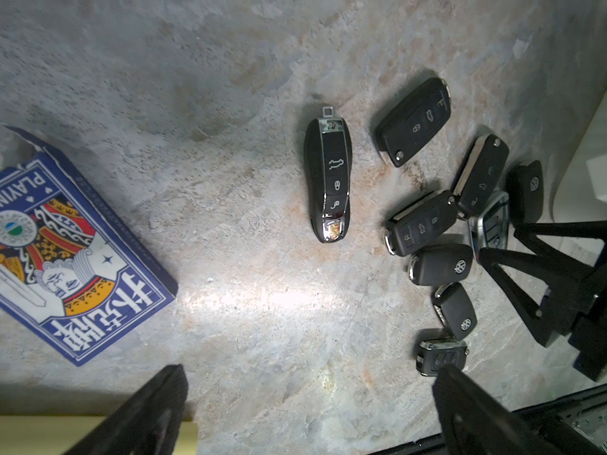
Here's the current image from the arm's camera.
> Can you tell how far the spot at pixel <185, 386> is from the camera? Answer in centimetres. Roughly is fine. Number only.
10
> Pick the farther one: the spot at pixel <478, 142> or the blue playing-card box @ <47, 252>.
spot at pixel <478, 142>
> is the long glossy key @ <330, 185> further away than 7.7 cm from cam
yes
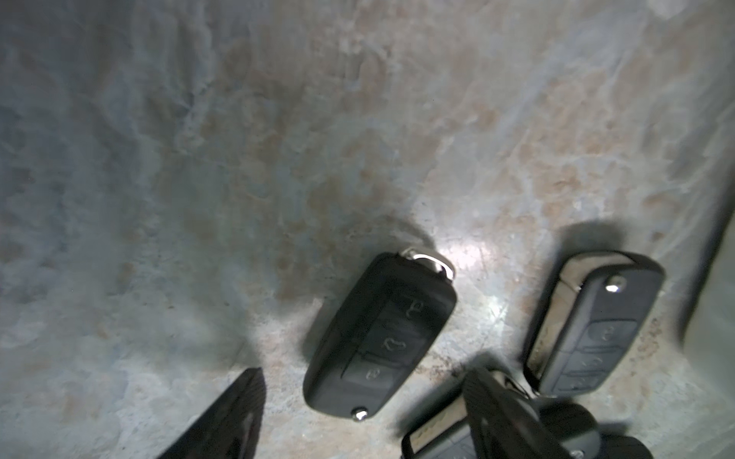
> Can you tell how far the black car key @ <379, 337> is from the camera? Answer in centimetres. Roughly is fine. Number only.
8
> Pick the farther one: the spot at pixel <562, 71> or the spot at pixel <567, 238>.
spot at pixel <567, 238>
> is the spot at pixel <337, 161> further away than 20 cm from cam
no
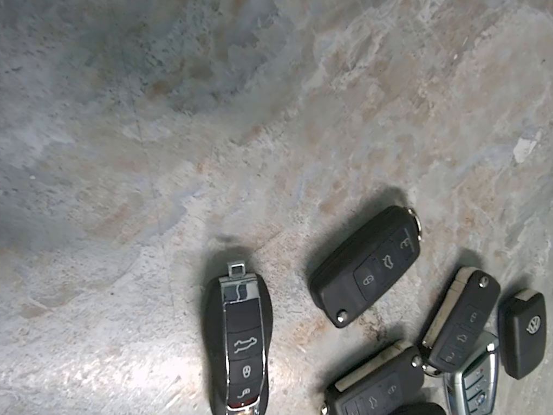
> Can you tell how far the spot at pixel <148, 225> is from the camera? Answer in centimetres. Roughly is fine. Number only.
15
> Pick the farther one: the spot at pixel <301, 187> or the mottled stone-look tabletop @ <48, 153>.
spot at pixel <301, 187>
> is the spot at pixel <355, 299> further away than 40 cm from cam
no
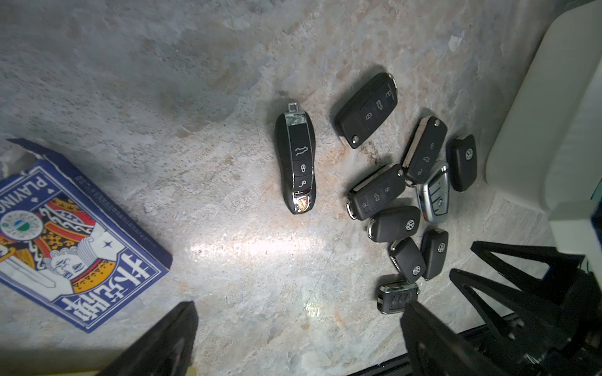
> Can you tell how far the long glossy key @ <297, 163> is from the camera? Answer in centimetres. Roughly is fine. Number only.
16
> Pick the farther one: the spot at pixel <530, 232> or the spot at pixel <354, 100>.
spot at pixel <530, 232>
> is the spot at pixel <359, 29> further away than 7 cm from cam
yes
